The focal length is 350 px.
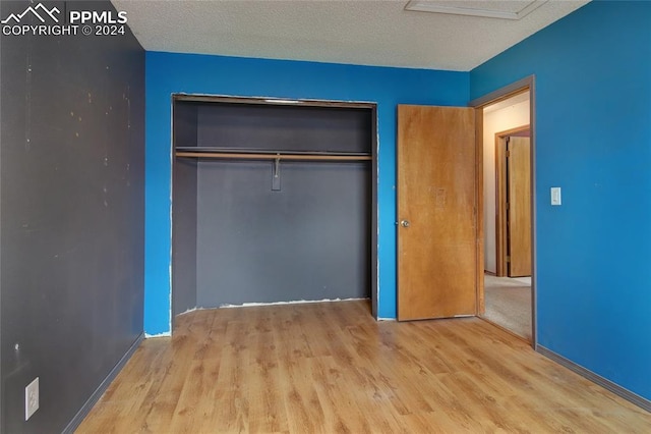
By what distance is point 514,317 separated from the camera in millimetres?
3369

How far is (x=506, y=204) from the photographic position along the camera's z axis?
17.5ft

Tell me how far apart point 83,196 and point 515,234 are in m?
5.43

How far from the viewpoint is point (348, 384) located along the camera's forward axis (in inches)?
83.5

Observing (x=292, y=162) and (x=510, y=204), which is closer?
(x=292, y=162)

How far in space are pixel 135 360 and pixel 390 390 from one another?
1.80 meters

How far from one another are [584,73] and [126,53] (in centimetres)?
311

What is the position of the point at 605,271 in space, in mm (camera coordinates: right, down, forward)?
(1721, 334, 2123)

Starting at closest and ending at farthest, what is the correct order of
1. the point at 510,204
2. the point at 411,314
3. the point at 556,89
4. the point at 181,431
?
the point at 181,431
the point at 556,89
the point at 411,314
the point at 510,204

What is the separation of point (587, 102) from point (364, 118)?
220 cm

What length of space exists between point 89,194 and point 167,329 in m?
1.52

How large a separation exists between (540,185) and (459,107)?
44.6 inches

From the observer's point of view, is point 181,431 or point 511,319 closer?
point 181,431

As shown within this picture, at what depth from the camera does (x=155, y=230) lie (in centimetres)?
292

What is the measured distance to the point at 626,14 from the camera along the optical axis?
1986 millimetres

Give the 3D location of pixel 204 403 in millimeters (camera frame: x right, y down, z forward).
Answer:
(-671, 1039, 1924)

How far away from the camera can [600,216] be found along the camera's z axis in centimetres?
215

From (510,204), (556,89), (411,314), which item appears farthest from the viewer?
(510,204)

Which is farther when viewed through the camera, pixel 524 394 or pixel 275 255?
pixel 275 255

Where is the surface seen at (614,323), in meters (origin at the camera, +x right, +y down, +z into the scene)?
(1.73, 0.64, 2.07)

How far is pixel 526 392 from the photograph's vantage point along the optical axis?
203cm

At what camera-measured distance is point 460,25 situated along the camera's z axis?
2.54 metres

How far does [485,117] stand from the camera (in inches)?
215
